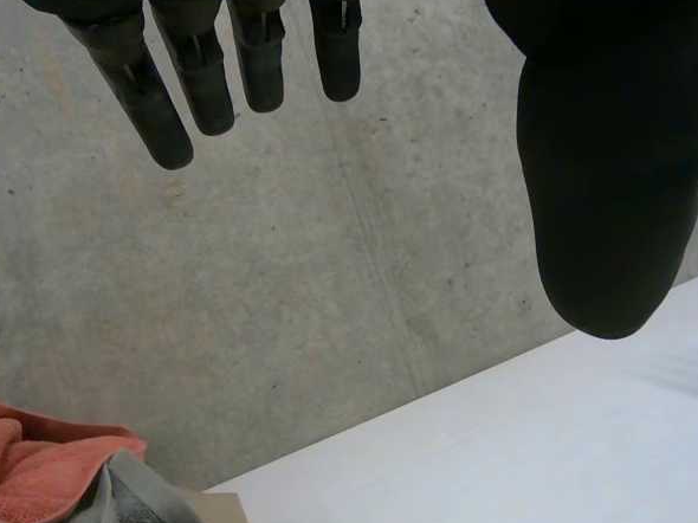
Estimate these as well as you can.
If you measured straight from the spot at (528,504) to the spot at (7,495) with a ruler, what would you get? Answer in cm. 41.4 cm
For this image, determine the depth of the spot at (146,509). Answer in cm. 34.3 cm
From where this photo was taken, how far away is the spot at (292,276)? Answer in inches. 26.8 in
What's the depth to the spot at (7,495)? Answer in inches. 13.6 in
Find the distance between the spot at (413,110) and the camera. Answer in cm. 72.5 cm
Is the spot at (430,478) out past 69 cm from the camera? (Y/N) N
